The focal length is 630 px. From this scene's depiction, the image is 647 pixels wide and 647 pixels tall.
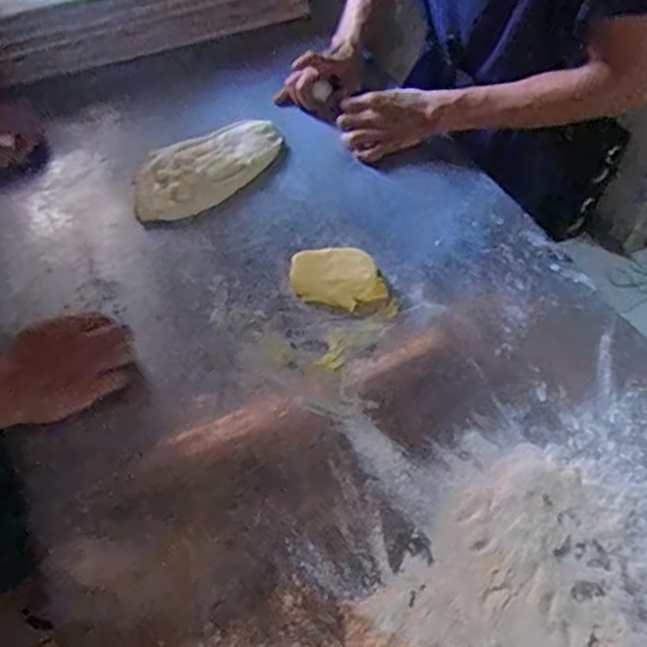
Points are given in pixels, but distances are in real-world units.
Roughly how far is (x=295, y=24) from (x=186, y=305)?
2.353ft

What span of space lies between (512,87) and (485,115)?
0.151 ft

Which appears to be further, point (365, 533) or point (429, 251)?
point (429, 251)

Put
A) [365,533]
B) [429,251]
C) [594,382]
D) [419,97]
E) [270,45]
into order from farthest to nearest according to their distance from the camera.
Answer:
1. [270,45]
2. [419,97]
3. [429,251]
4. [594,382]
5. [365,533]

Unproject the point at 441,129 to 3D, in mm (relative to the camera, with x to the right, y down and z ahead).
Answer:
(152, -251, 815)

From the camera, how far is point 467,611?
0.51m

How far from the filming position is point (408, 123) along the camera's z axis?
2.698 ft

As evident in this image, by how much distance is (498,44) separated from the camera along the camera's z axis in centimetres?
81.1

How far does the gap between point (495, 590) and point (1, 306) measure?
0.58 meters

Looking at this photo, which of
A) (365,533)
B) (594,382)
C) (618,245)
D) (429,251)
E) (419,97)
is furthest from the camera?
(618,245)

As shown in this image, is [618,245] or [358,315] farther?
[618,245]

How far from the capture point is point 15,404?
582mm

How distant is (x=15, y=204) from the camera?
76.2 cm

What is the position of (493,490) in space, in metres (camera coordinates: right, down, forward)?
(0.155, 0.152, 0.574)

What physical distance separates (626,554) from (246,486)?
33.9 centimetres

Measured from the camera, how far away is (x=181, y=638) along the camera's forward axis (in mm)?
497

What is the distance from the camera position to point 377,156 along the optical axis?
83.0 centimetres

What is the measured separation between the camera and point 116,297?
702 mm

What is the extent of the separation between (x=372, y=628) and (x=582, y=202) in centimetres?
166.8

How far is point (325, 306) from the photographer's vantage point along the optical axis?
685 millimetres

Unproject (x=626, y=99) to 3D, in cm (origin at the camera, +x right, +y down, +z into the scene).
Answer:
(38.1, -28.1, 79.1)

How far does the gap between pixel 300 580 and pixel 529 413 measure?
27.4cm
